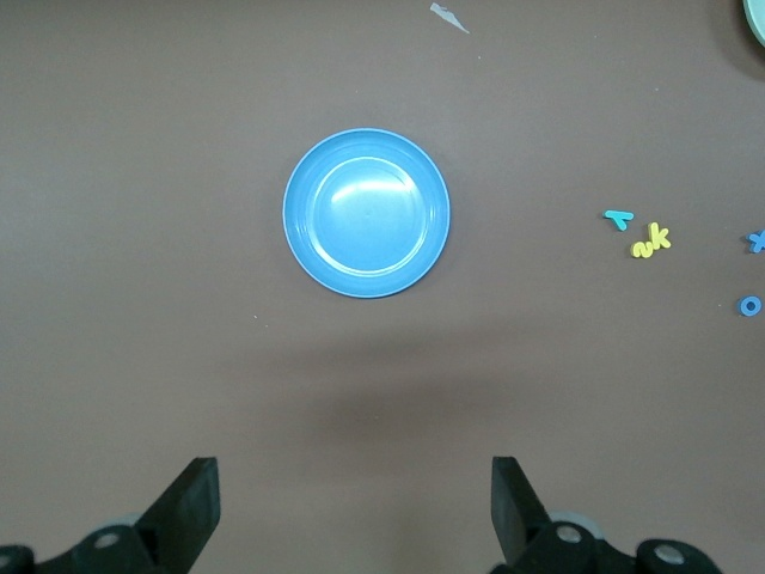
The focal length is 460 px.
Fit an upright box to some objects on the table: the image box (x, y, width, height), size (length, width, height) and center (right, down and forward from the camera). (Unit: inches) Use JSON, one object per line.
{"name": "blue plate", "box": [283, 128, 166, 170], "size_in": [7.6, 7.5, 0.7], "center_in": [-0.8, -3.4, 22.1]}

